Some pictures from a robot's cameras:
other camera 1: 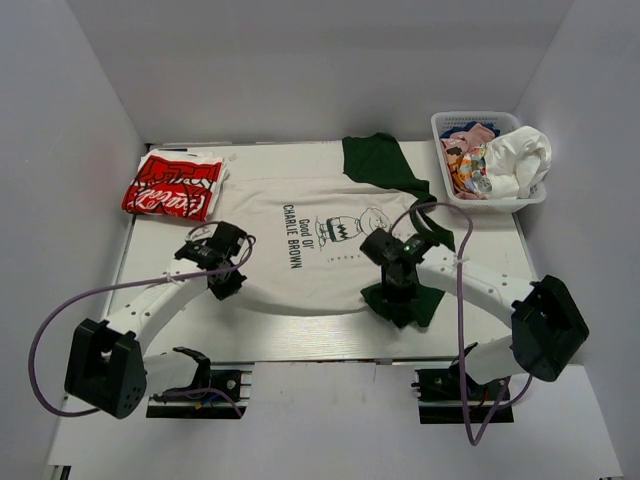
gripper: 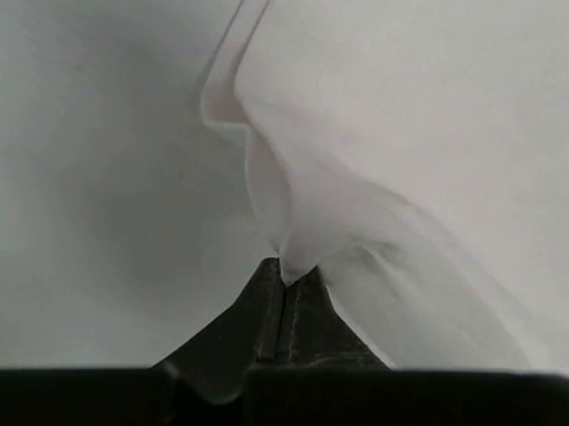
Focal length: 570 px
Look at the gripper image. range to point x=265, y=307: 0.107 m
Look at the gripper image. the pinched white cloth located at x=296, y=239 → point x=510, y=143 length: 0.081 m
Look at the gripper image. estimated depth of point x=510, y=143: 0.193 m
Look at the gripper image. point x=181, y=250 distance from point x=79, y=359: 0.067 m
